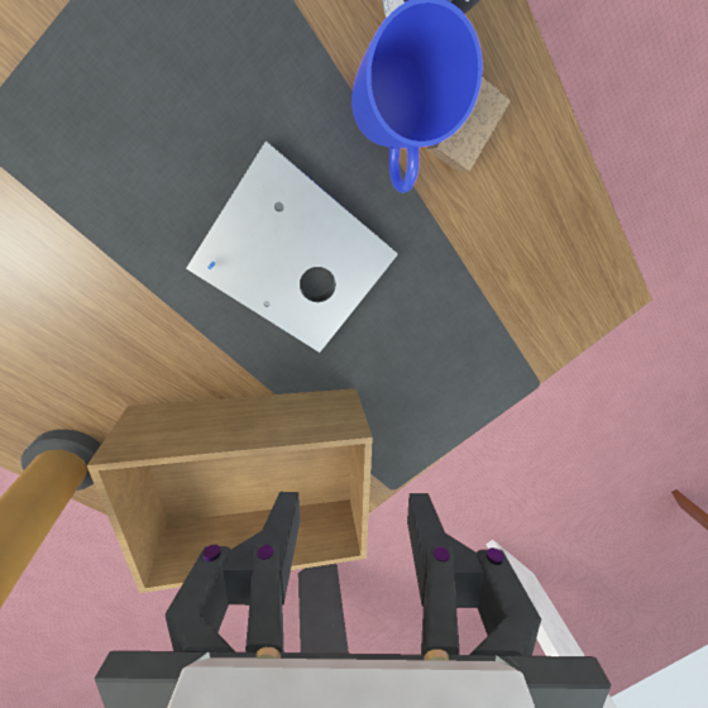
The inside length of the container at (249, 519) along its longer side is 28.4 centimetres.
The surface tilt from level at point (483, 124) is 0 deg.
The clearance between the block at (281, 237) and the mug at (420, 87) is 5.0 centimetres.
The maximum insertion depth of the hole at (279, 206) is 1.5 centimetres.
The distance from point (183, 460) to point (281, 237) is 26.2 centimetres.
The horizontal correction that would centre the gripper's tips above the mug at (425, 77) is 19.8 centimetres.
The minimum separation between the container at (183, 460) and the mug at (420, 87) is 25.9 centimetres.
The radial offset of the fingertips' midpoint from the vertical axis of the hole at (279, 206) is 8.2 centimetres.
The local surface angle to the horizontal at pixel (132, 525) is 90 deg.
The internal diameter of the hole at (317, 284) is 4.2 centimetres.
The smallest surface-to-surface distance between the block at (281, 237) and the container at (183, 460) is 7.2 centimetres.
